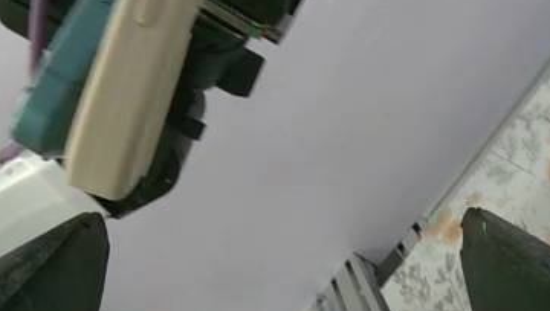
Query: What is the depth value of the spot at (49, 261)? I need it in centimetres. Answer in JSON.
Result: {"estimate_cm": 11.6}
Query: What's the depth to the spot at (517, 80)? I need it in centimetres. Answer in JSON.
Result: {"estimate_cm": 78.0}
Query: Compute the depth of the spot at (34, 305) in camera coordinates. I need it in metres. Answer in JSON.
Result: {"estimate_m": 0.108}
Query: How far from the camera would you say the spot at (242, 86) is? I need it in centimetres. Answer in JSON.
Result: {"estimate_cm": 35.5}
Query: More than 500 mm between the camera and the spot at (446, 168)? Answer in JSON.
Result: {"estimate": true}
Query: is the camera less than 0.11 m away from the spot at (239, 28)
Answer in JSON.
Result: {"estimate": false}
